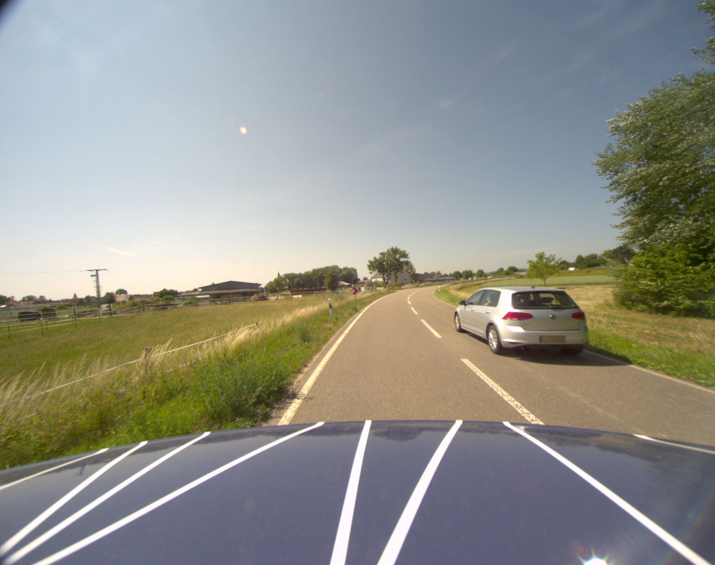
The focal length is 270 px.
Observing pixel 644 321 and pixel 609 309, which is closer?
pixel 609 309

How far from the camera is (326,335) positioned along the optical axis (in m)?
8.93

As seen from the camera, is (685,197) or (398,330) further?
(685,197)

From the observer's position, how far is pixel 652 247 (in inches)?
526

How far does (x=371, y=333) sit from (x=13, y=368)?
16435mm

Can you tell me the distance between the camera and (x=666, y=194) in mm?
12304

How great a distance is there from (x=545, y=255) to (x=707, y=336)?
132 ft

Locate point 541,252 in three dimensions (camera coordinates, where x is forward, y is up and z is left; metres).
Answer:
(44.51, 5.09, -31.39)

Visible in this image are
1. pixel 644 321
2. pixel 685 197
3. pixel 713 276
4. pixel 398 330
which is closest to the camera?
pixel 644 321

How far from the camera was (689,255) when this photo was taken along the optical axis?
1240 centimetres

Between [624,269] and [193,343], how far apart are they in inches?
963

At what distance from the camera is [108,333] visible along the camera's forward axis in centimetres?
2362

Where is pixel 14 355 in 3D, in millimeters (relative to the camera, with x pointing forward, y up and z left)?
(16307, -4201, 19723)

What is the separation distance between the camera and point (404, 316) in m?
13.2

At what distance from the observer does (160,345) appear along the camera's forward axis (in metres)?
15.8

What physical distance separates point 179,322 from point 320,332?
25.7m

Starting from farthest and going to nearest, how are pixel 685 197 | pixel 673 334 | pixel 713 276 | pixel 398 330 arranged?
1. pixel 685 197
2. pixel 713 276
3. pixel 398 330
4. pixel 673 334

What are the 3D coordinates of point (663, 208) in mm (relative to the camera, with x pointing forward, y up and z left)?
(13049, 3767, -15561)

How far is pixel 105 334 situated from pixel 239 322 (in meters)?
10.6

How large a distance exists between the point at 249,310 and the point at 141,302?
111 ft

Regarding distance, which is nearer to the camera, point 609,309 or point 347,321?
point 609,309

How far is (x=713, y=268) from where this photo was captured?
1149 cm

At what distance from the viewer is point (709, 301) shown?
11.3 m
